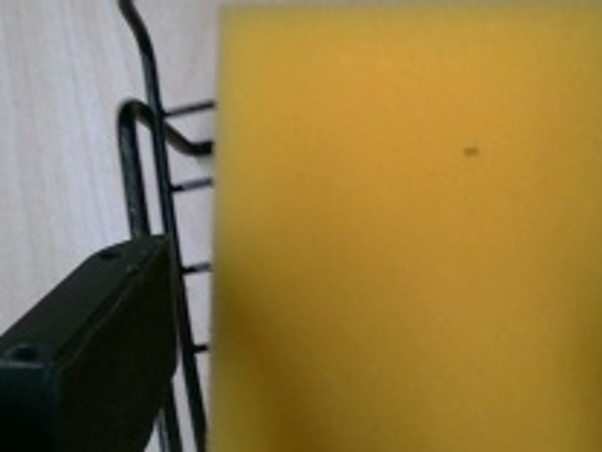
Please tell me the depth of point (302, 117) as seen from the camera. 8.5 cm.
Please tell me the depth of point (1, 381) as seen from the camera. 6.5 cm.
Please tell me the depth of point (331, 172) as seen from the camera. 9.7 cm.
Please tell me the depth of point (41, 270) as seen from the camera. 18.2 cm.
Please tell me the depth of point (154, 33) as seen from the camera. 18.4 cm.
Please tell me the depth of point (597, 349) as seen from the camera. 7.7 cm.
